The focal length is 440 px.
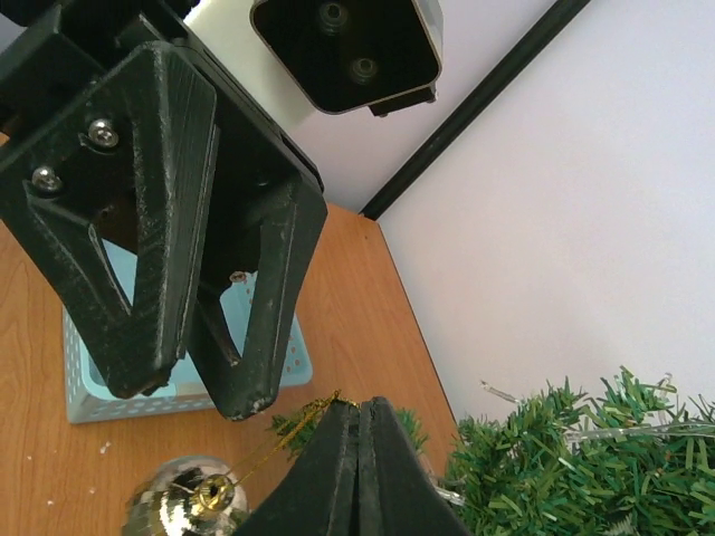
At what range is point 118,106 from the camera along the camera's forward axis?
4.16 inches

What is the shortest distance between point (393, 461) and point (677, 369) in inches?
22.85

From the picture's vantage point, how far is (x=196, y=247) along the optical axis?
101 mm

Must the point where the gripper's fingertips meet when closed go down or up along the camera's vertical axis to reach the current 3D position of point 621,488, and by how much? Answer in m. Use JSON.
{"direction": "down", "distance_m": 0.065}

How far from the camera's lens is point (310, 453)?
6.8 cm

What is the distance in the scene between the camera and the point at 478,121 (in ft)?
2.647

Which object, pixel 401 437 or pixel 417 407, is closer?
pixel 401 437

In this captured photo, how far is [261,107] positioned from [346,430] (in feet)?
0.380

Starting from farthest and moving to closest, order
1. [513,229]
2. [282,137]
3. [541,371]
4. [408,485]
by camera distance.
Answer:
[513,229]
[541,371]
[282,137]
[408,485]

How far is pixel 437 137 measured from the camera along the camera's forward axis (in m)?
0.847

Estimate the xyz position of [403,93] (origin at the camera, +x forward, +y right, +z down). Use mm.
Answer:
(132, 14, -52)

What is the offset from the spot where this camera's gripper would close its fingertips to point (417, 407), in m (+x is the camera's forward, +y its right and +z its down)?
(0.549, 0.087, 0.176)

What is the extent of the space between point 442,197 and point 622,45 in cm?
35.8

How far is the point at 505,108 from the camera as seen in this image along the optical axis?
0.767m

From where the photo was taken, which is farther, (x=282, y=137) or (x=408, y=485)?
(x=282, y=137)

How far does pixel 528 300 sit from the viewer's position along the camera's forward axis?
65.8 centimetres

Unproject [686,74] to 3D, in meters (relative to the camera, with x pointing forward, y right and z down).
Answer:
(0.560, 0.427, -0.248)

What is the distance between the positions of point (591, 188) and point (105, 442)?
659mm

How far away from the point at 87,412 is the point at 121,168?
30.9cm

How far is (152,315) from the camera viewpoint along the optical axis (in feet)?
0.294

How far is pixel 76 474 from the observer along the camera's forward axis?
339 millimetres

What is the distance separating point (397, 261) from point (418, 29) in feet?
2.561

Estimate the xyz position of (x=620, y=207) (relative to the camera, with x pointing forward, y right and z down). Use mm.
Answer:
(587, 357, -80)

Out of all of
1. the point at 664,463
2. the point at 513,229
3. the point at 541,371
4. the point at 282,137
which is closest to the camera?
the point at 282,137

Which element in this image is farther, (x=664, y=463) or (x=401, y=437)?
(x=664, y=463)

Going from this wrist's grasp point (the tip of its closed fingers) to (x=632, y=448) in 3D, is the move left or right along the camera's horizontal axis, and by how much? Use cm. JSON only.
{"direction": "right", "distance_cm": 12.2}

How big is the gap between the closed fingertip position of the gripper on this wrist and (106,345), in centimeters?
5.7
